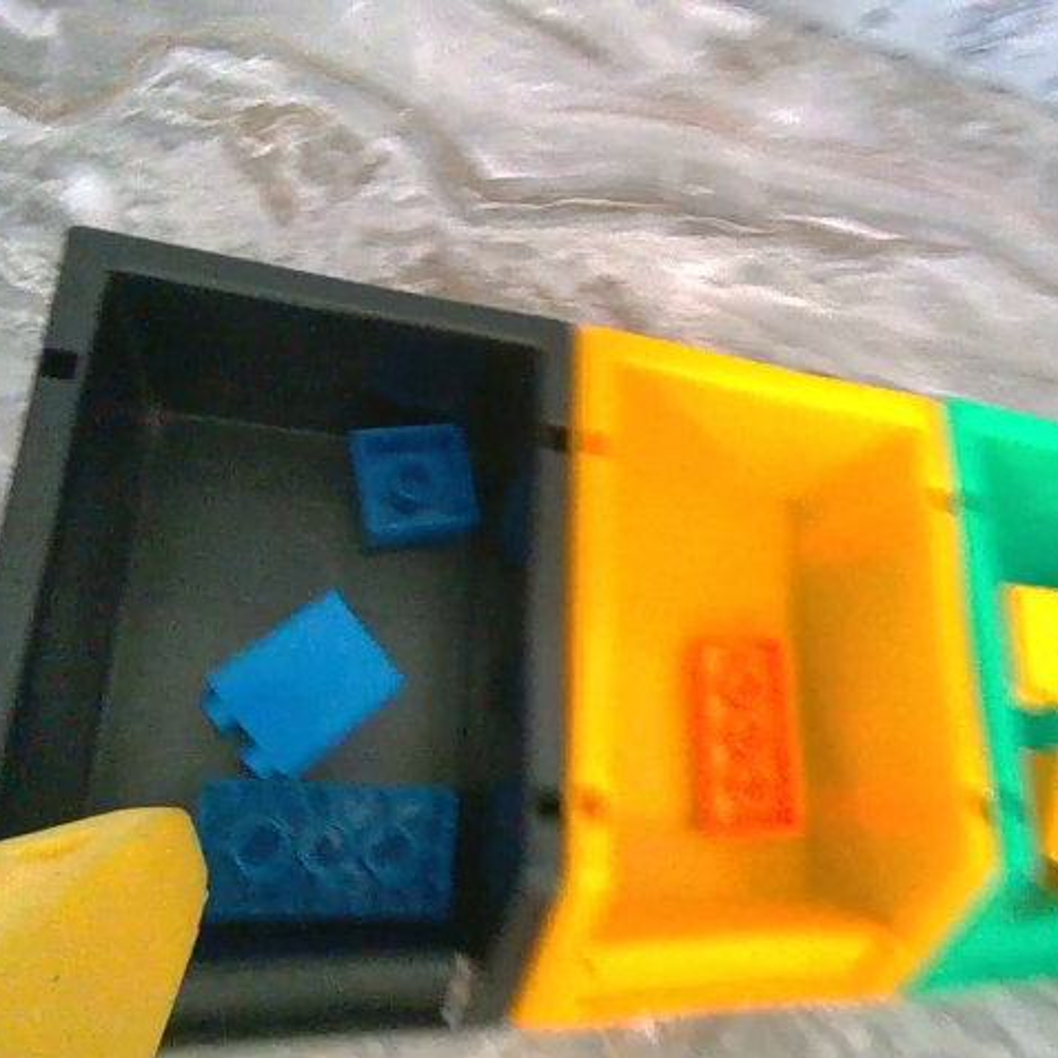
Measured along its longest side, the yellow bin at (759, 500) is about 18.0 centimeters.
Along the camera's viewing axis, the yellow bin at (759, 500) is 32.4 centimeters out.
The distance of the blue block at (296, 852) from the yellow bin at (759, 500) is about 19.4 centimeters.
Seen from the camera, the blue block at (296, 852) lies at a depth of 22.1 centimeters.
